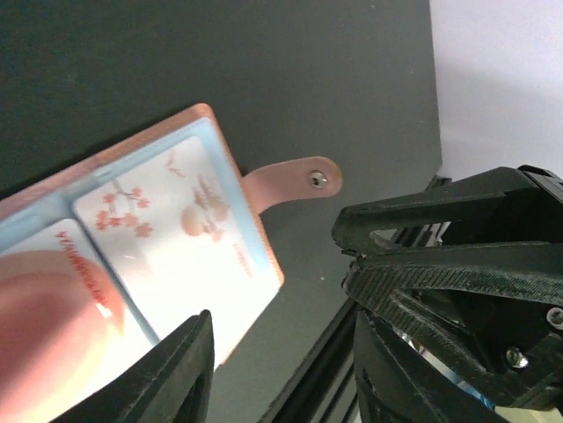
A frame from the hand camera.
Along the camera's viewing axis, the surface at (113,208) is 0.11 metres out.
The distance of the surface at (273,144) from the surface at (165,227) is about 0.09 metres.
The z-distance from the camera to the surface at (135,235) is 0.12 metres.
The surface at (525,366) has a depth from the camera of 0.11 metres.
From the camera's viewpoint, the closer of the surface at (383,366) and the surface at (527,248) is the surface at (383,366).
A string stretched from the surface at (135,235) to the surface at (383,366) would measure 0.09 metres.
The surface at (165,227) has a depth from the camera of 0.13 metres.
Looking through the camera, the surface at (273,144) is about 0.20 metres away.
